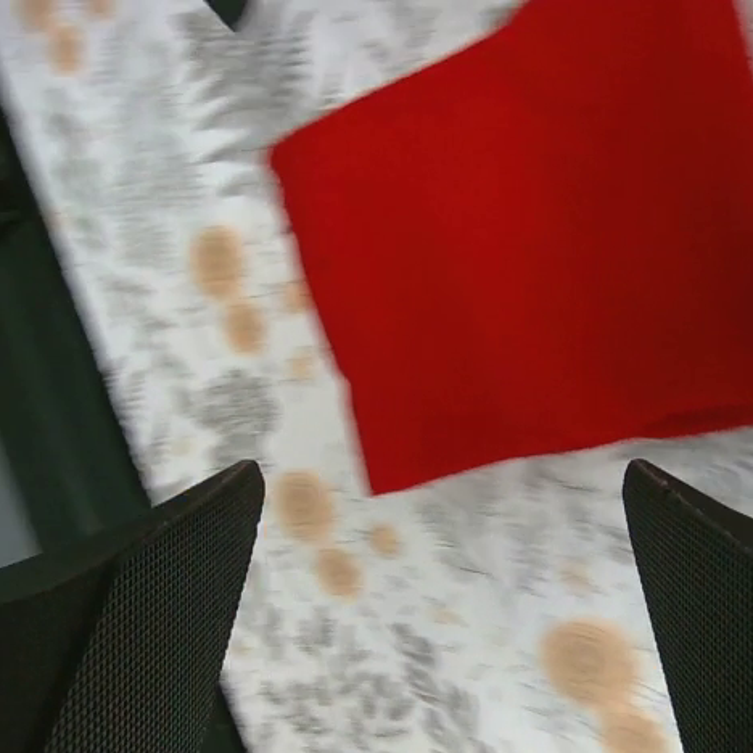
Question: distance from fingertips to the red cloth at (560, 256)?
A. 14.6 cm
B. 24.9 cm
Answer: A

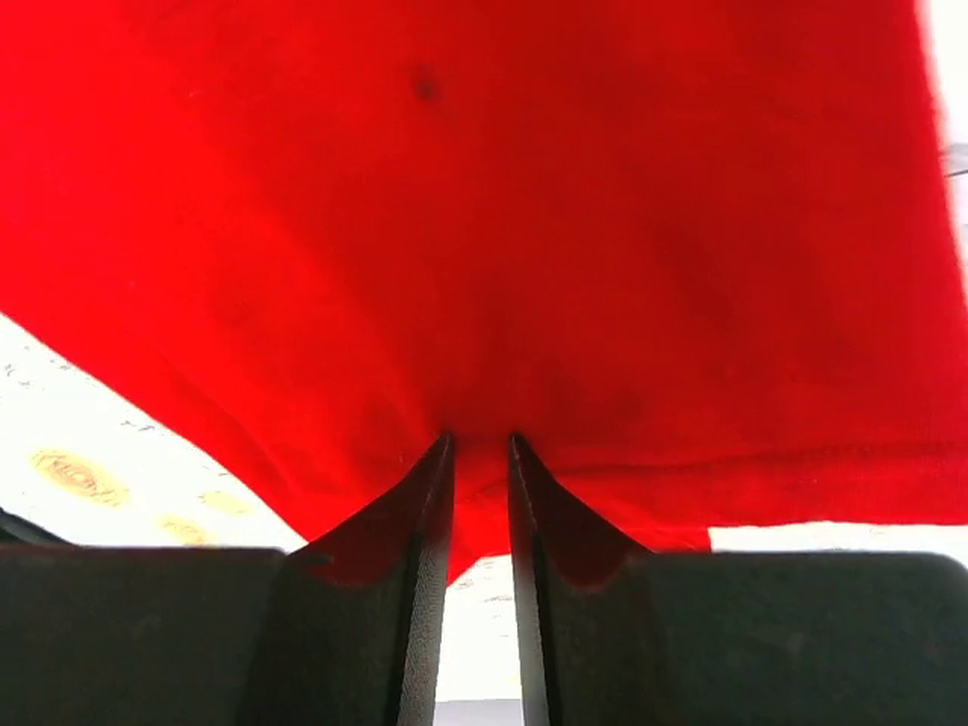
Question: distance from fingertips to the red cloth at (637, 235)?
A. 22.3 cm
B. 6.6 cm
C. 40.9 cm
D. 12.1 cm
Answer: B

